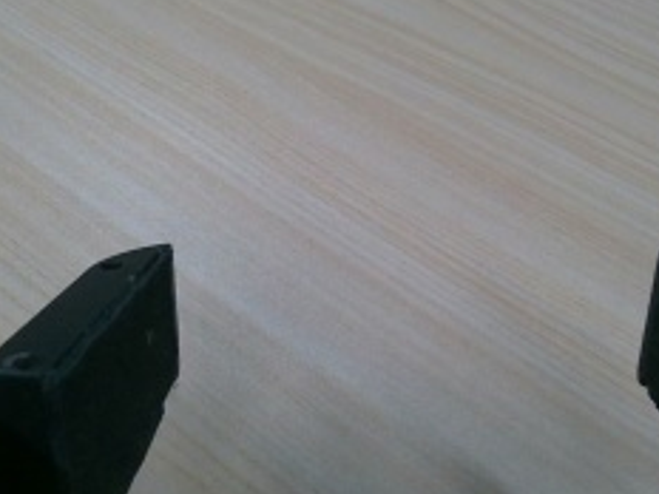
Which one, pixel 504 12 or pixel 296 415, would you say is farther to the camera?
pixel 504 12

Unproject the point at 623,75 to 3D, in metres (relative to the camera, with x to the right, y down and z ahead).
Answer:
(0.099, -0.058, 0.203)

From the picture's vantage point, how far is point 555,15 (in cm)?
21.8

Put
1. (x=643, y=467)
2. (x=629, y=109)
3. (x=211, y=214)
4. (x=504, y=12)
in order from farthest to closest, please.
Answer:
(x=504, y=12) → (x=629, y=109) → (x=211, y=214) → (x=643, y=467)

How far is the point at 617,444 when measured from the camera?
0.426 ft

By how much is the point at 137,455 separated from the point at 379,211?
92mm

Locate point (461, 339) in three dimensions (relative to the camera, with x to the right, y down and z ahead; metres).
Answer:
(0.030, 0.021, 0.141)

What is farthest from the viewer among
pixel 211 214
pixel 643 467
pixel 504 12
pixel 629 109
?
pixel 504 12

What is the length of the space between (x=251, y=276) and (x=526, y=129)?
9.6 cm

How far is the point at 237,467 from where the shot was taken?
12.1 centimetres

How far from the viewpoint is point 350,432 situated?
0.415 feet

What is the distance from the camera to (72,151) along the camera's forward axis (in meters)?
0.16

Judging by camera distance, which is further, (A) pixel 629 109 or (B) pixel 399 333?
(A) pixel 629 109

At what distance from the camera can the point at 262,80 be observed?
0.18 meters

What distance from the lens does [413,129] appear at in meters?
0.18

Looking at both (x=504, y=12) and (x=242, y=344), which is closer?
(x=242, y=344)

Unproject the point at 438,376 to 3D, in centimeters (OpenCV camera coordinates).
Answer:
(2.4, 2.8, 13.5)

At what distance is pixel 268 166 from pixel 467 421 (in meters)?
0.08

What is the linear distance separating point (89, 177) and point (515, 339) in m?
0.11

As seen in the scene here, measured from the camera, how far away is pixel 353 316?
14.2 cm

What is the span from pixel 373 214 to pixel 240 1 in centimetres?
9.5

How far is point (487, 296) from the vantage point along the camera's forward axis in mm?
148

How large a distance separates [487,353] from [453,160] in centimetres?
5.9
